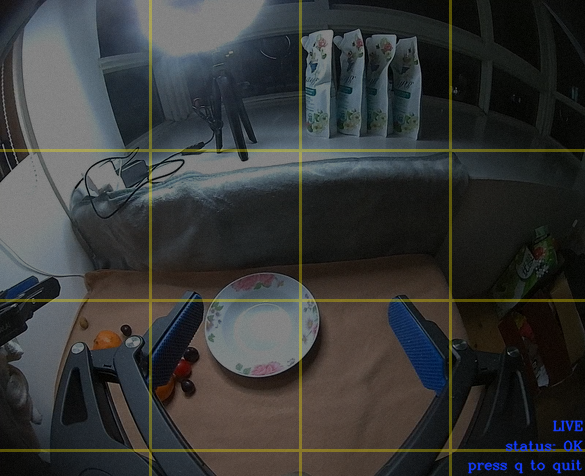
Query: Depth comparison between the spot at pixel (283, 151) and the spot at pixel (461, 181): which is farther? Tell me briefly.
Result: The spot at pixel (283, 151) is the more distant one.
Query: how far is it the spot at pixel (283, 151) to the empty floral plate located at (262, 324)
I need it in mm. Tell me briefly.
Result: approx 300 mm
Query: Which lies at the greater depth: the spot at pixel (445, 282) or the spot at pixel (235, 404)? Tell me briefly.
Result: The spot at pixel (445, 282) is the more distant one.
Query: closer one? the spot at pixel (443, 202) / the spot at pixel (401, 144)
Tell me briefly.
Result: The spot at pixel (443, 202) sits closer.
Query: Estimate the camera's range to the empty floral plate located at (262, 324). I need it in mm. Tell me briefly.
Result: 338 mm from the camera.
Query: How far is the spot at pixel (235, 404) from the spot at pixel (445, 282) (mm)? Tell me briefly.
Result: 407 mm
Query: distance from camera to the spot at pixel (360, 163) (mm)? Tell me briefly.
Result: It's about 304 mm away.
